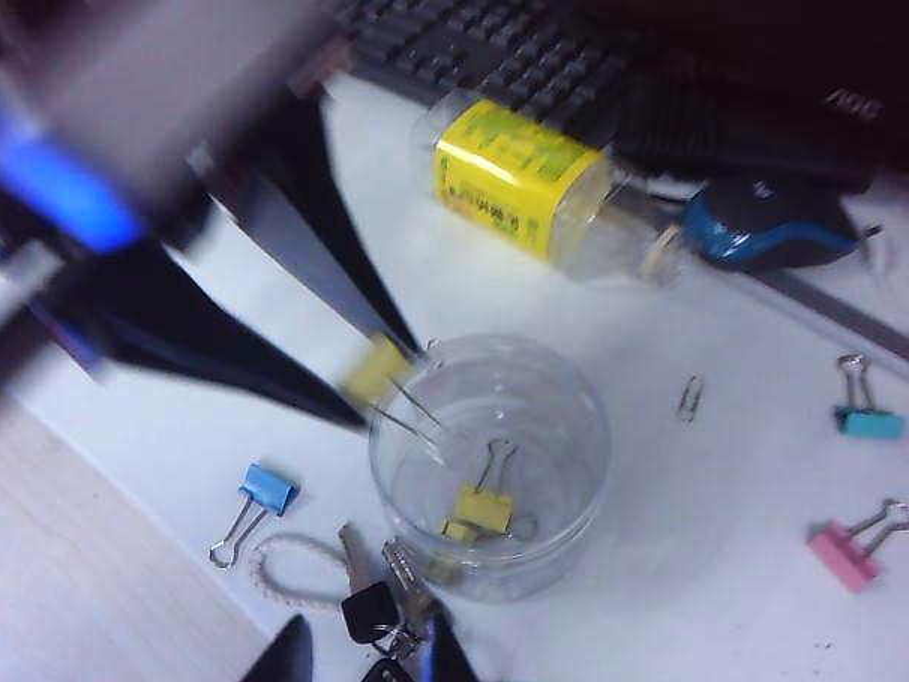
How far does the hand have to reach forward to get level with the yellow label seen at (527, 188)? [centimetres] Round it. Approximately 30 cm
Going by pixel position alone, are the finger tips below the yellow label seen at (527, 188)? Yes
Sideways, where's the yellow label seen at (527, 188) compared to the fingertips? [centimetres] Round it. Right: 5 cm
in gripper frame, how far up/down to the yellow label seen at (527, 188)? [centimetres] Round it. Down: 3 cm
